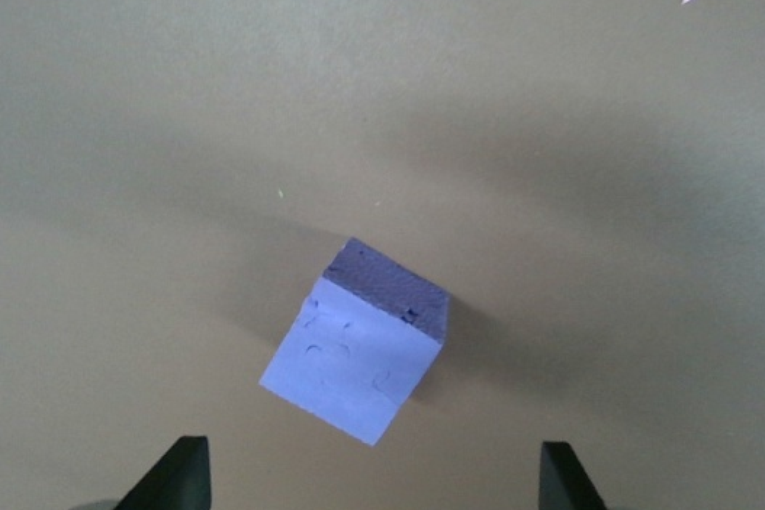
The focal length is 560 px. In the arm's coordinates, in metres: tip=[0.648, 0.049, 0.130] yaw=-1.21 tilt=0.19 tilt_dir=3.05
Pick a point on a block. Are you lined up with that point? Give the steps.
Block: pixel (366, 337)
Going straight down, the gripper lands at: (400, 359)
Gap right in the picture ≈ -0.014 m
Gap up in the picture ≈ 0.008 m
Picture right, in the arm's axes = (cos(yaw), sin(yaw)) = (cos(-1.21), sin(-1.21)) = (0.353, -0.936)
Picture up, in the arm's axes = (-sin(yaw), cos(yaw)) = (0.936, 0.353)
Move = gap right × picture right + gap up × picture up = -0.014 × (0.353, -0.936) + 0.008 × (0.936, 0.353) = (0.003, 0.016) m
New position = tip + move = (0.648, 0.049) + (0.003, 0.016) = (0.651, 0.065) m
Distance to move = √(0.003² + 0.016²) = 0.016 m
Lined up (within 0.02 m)? 0.016 < 0.02, so yes
